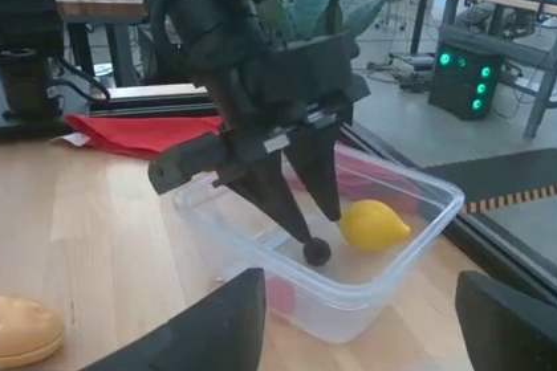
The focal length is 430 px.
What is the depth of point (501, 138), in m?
2.981
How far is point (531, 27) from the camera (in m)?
3.246
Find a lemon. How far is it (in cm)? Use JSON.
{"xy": [373, 228], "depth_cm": 35.5}
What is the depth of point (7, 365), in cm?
24.8
